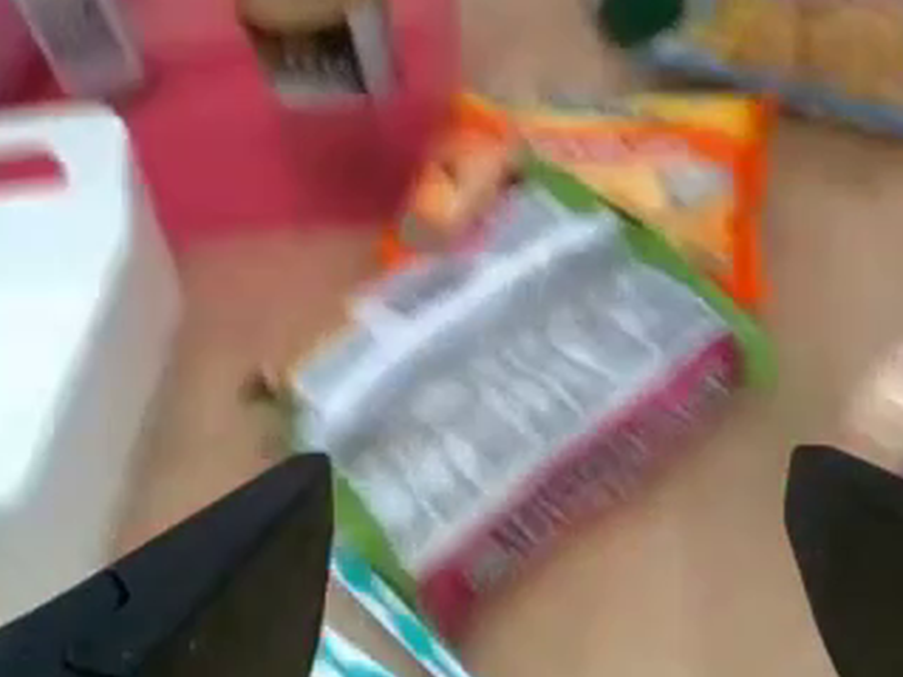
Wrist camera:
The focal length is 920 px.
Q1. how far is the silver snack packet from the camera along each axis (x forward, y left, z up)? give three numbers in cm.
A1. 26.6, -1.5, -2.3

